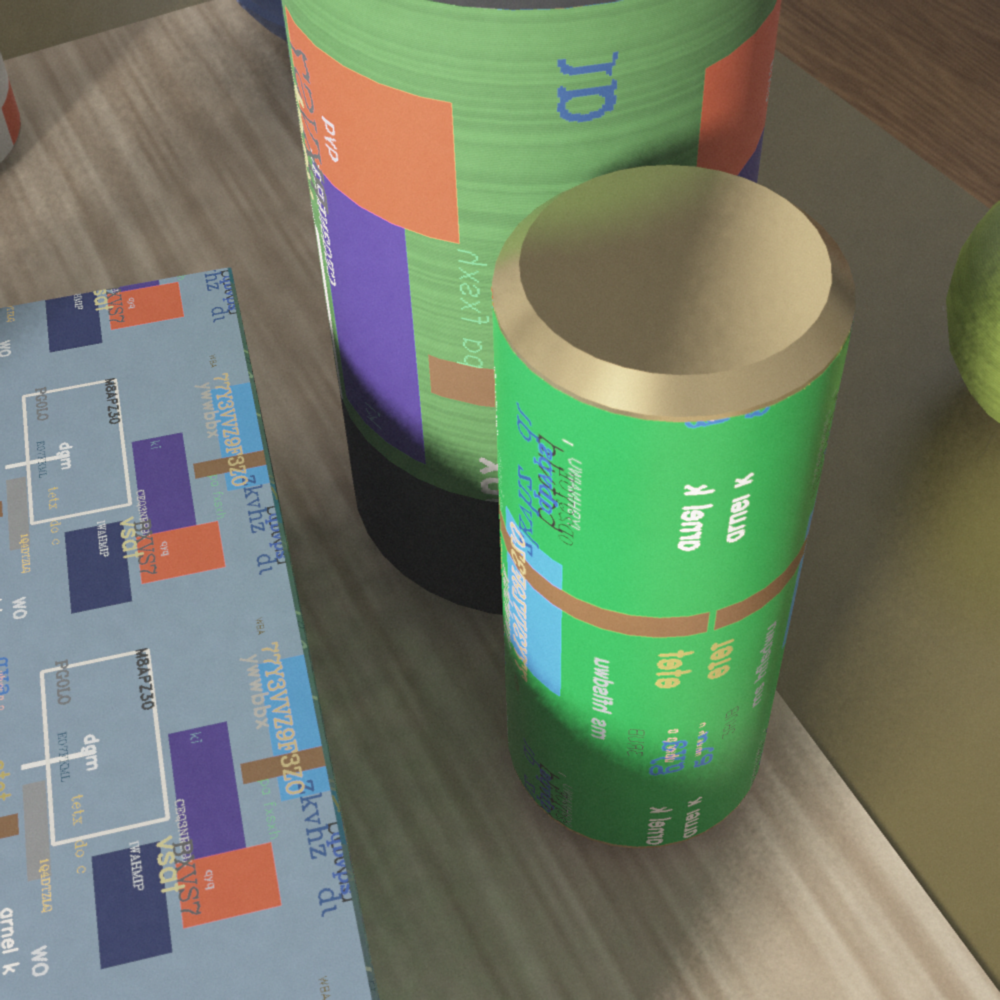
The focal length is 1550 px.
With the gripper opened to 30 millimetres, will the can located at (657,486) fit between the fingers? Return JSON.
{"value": false}
